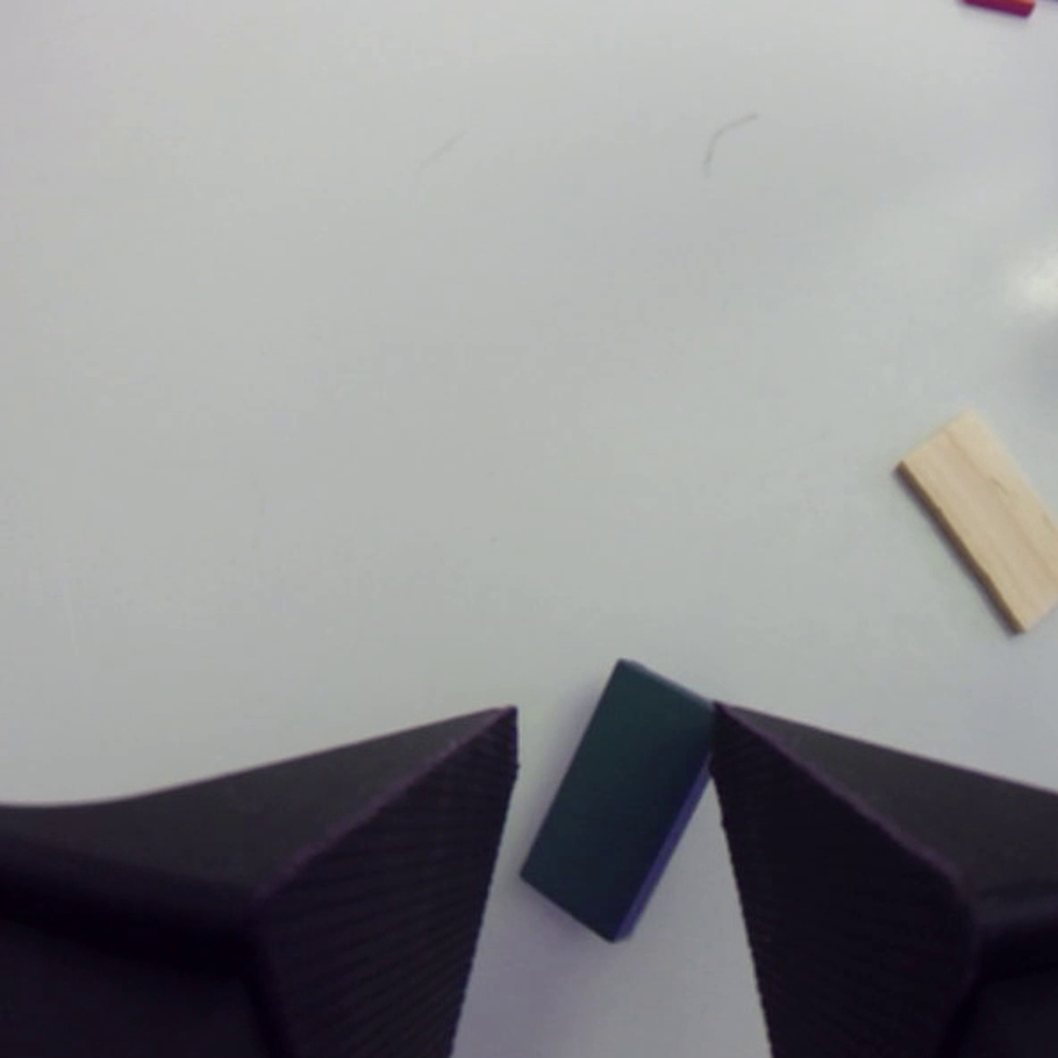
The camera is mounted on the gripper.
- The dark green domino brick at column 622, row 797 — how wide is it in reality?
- 23 millimetres.
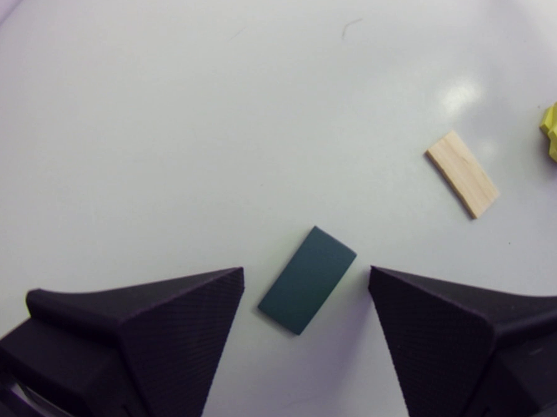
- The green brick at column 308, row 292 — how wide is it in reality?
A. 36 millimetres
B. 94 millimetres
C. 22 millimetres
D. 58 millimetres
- C. 22 millimetres
